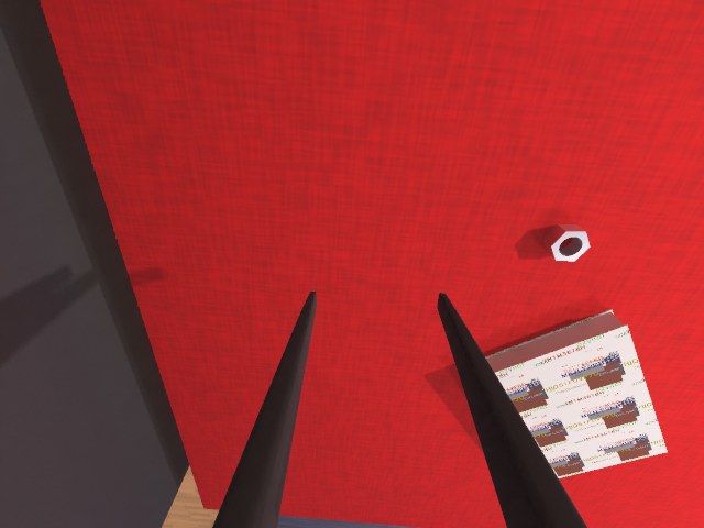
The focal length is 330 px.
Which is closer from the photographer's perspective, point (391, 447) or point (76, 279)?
point (76, 279)

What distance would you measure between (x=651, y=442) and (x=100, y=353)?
61.1 cm

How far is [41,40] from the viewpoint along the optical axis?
10.42 inches

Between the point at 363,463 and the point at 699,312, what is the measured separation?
0.404 metres

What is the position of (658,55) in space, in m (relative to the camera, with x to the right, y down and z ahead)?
(0.189, -0.128, 0.203)

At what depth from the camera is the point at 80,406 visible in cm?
33.8

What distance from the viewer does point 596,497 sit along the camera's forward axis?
467 millimetres

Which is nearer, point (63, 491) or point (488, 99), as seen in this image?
point (488, 99)

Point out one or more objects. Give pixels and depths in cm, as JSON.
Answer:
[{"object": "book", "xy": [582, 395], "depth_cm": 32.9}, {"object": "nut", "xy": [571, 248], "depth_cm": 26.6}]

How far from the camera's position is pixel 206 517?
1.943m

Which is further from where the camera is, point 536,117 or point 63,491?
point 63,491

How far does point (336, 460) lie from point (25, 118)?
19.09 inches

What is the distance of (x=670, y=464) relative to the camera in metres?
0.419

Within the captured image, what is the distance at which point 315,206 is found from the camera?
0.263 meters

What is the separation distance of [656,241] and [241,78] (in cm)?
33.9

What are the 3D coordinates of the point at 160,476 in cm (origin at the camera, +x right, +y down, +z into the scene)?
(-29.3, 32.5, 50.4)

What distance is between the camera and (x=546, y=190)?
249 millimetres

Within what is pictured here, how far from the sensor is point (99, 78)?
0.224 metres
